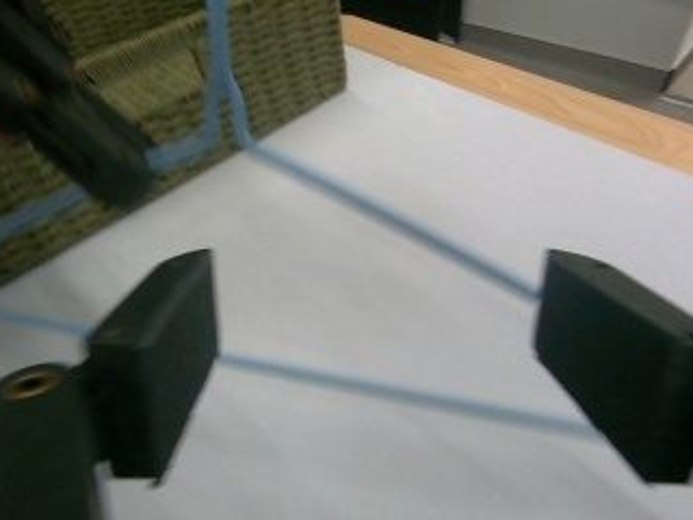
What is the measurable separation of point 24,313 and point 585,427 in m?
0.364

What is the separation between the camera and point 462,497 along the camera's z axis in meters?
0.227

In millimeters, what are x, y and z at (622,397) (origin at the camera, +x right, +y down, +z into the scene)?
(46, 23, 79)

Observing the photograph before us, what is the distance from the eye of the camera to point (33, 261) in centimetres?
34.9

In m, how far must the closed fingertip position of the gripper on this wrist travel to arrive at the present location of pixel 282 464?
0.169

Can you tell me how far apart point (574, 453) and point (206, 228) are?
0.935ft

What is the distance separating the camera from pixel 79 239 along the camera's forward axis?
0.364 metres

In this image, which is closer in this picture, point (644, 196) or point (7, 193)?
point (7, 193)

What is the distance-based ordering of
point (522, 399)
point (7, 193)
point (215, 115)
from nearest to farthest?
point (522, 399), point (7, 193), point (215, 115)

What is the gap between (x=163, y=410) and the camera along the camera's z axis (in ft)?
0.235

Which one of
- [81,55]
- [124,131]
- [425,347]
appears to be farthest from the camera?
[81,55]

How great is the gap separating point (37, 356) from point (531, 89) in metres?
0.491

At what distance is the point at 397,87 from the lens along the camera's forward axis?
47.5cm

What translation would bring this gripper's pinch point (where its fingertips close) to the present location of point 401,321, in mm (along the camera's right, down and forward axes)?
(29, 30, 182)

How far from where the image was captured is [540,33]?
72.65 inches

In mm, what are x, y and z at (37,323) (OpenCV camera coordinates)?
(-215, 45, 318)

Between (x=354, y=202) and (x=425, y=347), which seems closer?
(x=425, y=347)

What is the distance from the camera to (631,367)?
7.7 cm

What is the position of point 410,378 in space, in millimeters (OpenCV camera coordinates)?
(36, 67, 270)

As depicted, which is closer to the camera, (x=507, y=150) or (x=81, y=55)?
(x=507, y=150)

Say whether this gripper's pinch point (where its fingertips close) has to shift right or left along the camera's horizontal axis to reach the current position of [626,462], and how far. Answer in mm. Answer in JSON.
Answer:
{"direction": "right", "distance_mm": 41}

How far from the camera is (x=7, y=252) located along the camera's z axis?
1.095ft

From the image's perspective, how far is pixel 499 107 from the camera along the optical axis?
1.430ft

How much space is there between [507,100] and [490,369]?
1.016 ft

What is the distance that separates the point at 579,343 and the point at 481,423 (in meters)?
0.176

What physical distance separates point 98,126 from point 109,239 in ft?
0.699

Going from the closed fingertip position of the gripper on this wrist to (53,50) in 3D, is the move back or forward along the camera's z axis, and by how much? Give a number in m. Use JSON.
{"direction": "forward", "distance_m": 0.068}
